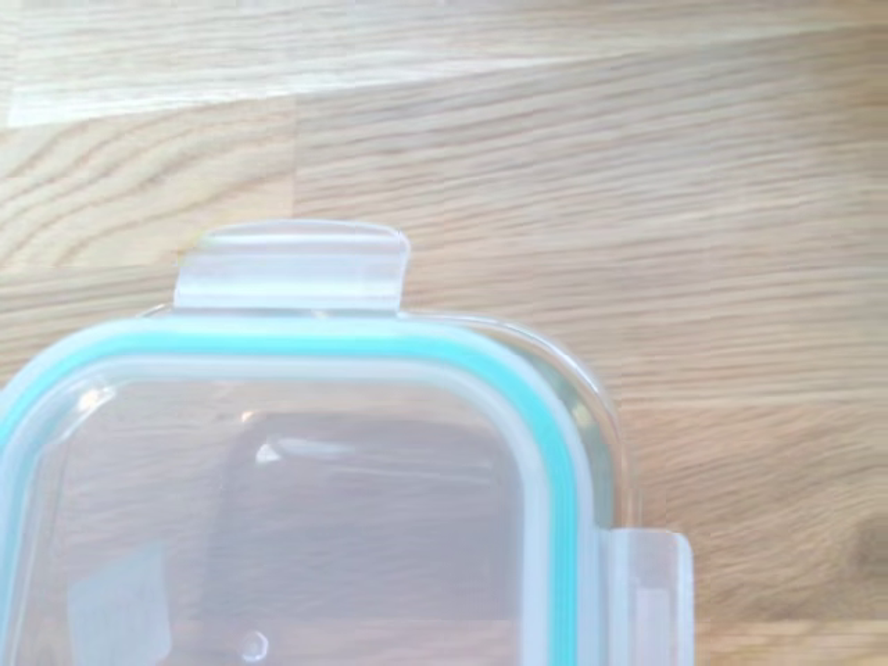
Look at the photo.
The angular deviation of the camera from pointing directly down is 17 deg.
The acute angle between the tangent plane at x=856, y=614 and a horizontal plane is 0 deg.
